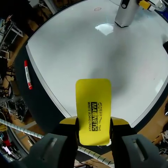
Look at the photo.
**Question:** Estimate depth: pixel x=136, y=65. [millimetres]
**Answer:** 166 mm

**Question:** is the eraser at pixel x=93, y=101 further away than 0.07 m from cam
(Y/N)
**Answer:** Y

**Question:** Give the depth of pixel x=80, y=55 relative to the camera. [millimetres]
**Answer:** 199 mm

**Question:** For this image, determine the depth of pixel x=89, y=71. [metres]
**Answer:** 0.191 m

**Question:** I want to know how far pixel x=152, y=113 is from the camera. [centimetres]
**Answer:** 14.8 cm

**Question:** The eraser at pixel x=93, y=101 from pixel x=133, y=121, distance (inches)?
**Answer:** 6.9 in

